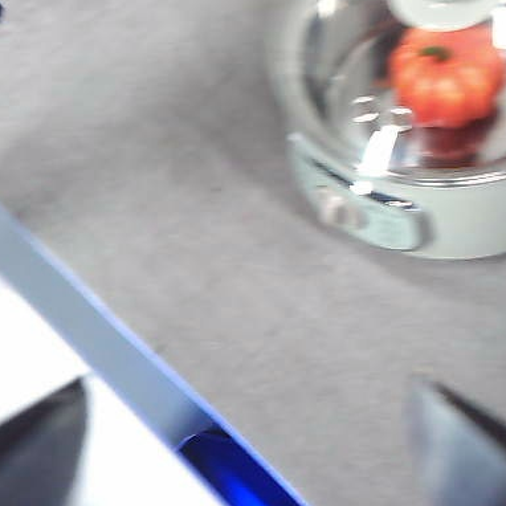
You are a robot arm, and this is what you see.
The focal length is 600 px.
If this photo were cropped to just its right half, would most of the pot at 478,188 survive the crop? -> Yes
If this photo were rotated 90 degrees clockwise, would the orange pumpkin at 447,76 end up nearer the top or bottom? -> Bottom
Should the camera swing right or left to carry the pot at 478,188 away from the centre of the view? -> Left
